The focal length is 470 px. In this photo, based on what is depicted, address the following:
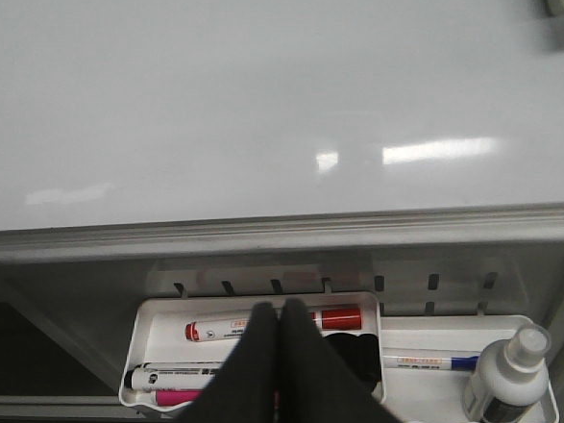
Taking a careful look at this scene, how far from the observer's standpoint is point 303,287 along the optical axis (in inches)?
14.54

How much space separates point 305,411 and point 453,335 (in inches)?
13.20

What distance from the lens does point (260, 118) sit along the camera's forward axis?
235 mm

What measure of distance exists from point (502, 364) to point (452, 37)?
0.609 feet

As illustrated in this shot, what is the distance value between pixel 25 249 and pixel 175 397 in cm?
15.3

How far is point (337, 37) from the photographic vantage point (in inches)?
8.78

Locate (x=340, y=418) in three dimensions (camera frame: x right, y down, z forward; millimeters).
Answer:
(8, 30, 68)

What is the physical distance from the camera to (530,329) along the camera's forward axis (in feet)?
0.835

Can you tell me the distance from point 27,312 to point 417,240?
0.336m

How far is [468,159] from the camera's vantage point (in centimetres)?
22.1

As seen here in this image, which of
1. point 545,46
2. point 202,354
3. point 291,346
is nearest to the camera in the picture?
point 291,346

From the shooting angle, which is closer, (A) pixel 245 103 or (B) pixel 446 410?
(A) pixel 245 103

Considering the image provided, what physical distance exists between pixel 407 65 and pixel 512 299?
219mm

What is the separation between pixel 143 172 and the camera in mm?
250

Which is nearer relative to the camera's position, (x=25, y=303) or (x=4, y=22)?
(x=4, y=22)

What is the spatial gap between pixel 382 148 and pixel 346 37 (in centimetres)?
5.5

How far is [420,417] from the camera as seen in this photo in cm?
33.5

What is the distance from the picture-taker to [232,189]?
0.799 feet

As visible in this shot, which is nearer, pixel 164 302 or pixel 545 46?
pixel 545 46

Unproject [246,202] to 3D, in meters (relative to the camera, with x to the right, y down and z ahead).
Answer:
(-0.018, -0.005, 0.243)

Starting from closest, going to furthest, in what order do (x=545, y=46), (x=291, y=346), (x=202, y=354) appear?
(x=291, y=346) → (x=545, y=46) → (x=202, y=354)

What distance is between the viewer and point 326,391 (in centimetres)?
7.5

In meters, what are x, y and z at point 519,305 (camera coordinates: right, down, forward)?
(0.179, 0.071, 0.358)
